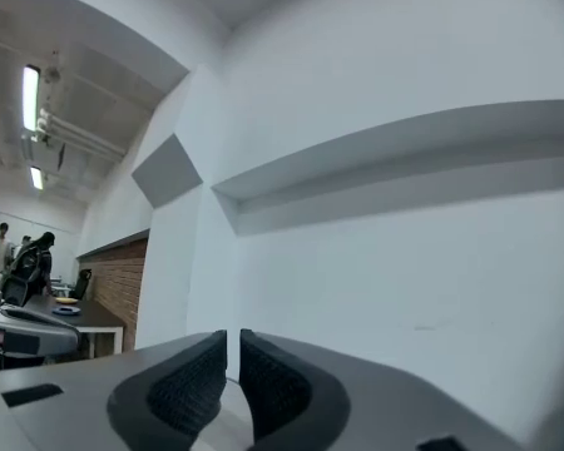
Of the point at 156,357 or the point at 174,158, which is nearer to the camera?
the point at 156,357

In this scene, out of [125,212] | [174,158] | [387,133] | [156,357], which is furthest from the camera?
[125,212]

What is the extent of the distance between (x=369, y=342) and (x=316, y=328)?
139mm

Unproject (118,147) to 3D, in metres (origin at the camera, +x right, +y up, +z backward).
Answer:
(-2.160, 1.148, -1.887)

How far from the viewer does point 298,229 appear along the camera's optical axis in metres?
0.595

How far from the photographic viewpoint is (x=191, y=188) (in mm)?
633

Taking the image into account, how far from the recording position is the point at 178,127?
0.539 m

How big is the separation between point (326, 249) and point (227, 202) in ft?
1.297

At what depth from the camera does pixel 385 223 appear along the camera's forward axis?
48.4cm

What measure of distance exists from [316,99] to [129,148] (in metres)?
2.587

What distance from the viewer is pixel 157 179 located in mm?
658

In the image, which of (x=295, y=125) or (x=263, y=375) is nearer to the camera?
(x=263, y=375)

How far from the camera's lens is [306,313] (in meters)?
0.506

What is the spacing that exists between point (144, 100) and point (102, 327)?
92.09 inches

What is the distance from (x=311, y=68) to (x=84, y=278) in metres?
3.186

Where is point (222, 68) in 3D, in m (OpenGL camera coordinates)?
(-0.277, 0.874, -0.847)

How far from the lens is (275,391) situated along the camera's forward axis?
0.067m

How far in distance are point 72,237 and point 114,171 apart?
2384 mm

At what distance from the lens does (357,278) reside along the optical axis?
477mm

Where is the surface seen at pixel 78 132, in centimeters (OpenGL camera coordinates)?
(-245.8, 128.4, -139.9)

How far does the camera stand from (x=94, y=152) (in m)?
1.739

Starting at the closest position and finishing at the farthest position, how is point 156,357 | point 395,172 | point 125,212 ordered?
1. point 156,357
2. point 395,172
3. point 125,212

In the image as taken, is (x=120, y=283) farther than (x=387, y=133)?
Yes
